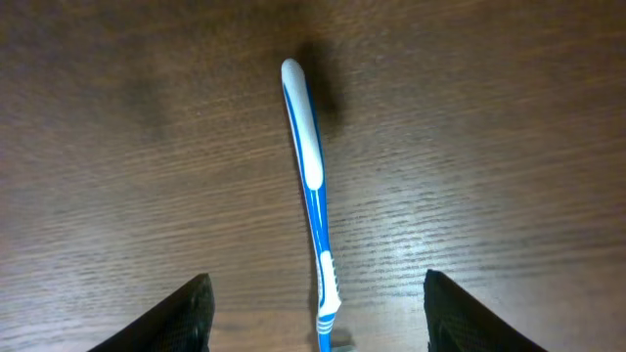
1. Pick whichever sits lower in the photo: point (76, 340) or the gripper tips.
Point (76, 340)
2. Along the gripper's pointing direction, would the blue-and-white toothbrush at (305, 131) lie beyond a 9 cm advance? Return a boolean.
False
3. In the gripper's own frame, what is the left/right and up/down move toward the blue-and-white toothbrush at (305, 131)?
Left 0.2 cm and up 3.7 cm
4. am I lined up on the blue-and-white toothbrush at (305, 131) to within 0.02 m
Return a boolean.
False
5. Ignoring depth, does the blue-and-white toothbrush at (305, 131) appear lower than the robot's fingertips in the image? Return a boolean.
False
